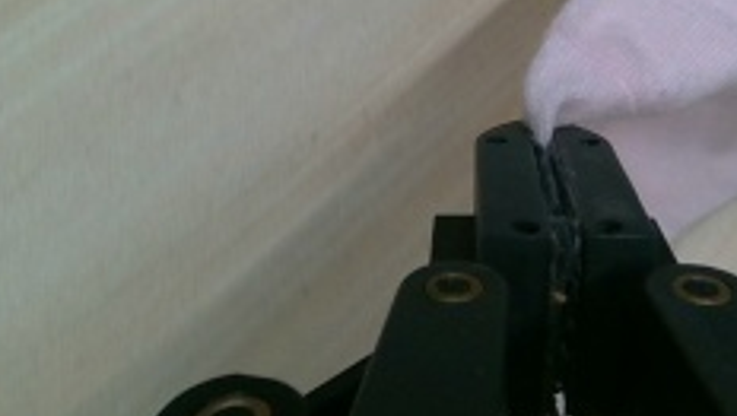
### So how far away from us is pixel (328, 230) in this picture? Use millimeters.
133 mm.

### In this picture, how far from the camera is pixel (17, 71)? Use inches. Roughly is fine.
5 in.

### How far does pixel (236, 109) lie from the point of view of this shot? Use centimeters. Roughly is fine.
14 cm.

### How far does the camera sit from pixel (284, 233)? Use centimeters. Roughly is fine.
13 cm.

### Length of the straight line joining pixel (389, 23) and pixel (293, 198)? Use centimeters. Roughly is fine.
4 cm.

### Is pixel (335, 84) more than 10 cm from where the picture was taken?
Yep.

